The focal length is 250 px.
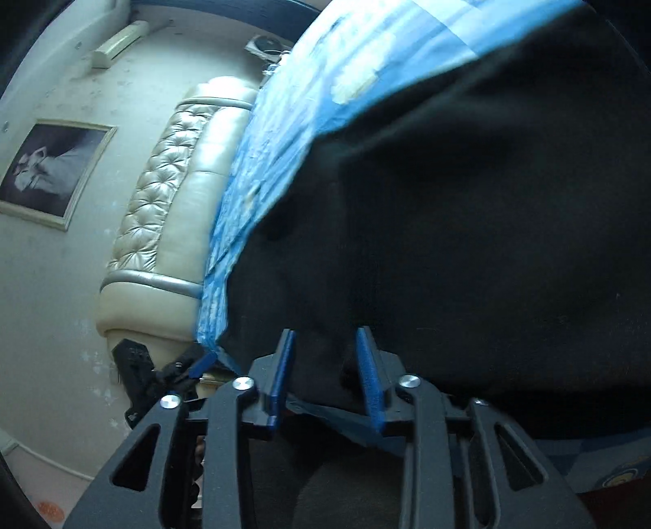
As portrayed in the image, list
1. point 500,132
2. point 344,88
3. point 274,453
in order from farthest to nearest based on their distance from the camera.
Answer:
point 344,88, point 274,453, point 500,132

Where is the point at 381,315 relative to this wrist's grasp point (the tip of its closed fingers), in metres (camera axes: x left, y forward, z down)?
(-0.029, 0.015, -0.012)

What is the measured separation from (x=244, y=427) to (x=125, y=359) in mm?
259

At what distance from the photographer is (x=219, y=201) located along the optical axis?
43.96 inches

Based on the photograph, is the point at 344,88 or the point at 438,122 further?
the point at 344,88

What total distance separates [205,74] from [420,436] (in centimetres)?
262.2

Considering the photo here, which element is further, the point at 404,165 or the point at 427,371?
the point at 404,165

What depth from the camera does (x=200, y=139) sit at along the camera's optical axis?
115.5 cm

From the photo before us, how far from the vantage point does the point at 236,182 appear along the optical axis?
93.0 cm

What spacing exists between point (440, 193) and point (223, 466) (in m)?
0.143

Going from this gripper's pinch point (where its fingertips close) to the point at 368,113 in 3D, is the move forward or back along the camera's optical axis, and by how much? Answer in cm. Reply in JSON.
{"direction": "forward", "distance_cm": 3.3}

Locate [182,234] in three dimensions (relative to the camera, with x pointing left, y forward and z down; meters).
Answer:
(0.668, 0.987, -0.170)

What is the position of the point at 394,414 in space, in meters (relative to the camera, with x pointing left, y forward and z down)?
(-0.020, 0.067, 0.044)

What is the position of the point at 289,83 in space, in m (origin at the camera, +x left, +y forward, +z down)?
(0.135, 0.649, -0.626)

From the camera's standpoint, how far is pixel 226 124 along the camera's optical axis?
1222 mm

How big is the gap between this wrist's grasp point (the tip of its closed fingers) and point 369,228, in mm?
74

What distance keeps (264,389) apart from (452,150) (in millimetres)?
139

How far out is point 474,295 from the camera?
0.098 metres

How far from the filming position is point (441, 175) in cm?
11.7

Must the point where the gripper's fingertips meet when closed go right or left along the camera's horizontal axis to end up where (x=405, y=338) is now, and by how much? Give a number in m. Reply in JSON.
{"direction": "right", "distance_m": 0.039}

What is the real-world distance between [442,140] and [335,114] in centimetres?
20.5

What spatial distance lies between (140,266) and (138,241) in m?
0.137

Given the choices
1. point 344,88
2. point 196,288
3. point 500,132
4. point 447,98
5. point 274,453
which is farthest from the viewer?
point 196,288

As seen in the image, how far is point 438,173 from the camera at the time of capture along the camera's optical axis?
0.118 metres

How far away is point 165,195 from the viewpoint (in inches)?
39.87

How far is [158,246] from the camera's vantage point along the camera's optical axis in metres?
0.928
